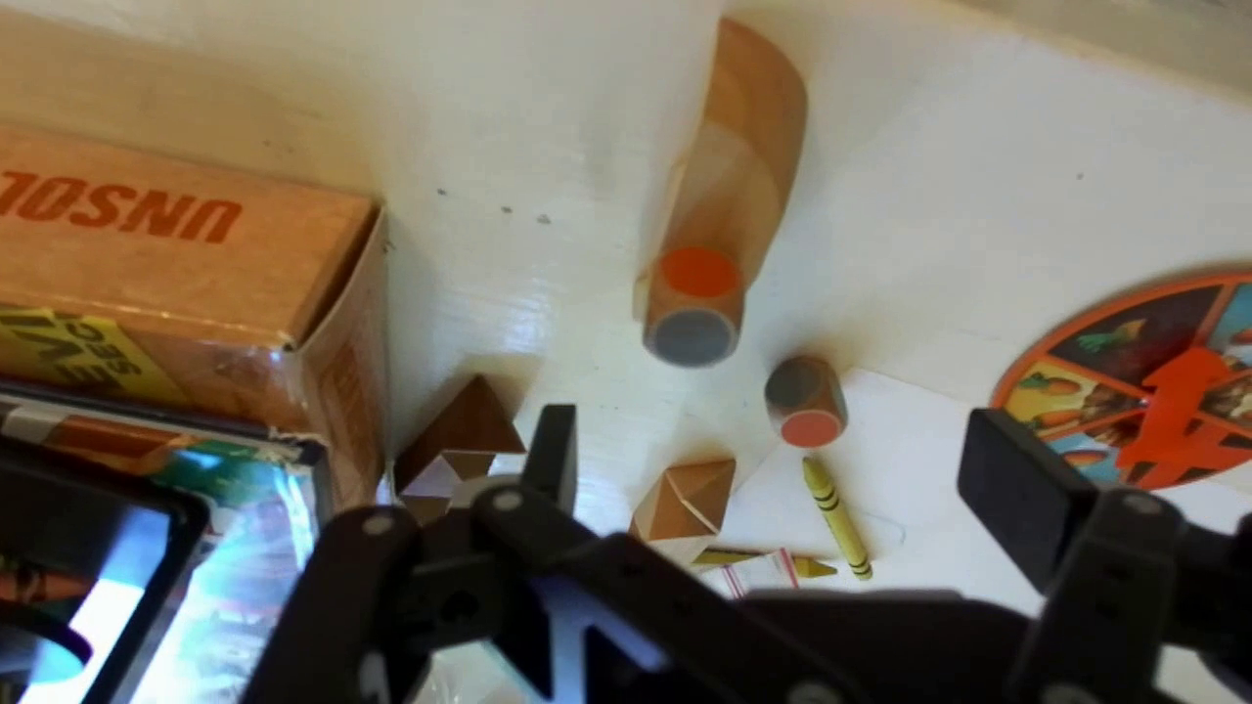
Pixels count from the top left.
[INFO] the curved wooden block @ x=738, y=166 span across: 2.3 cm
[INFO] depth of the spinner disc @ x=1136, y=376: 19.7 cm
[INFO] the curved wooden block @ x=738, y=166 length estimate: 6.7 cm
[INFO] camera depth of the faceted wooden block @ x=684, y=505: 24.1 cm
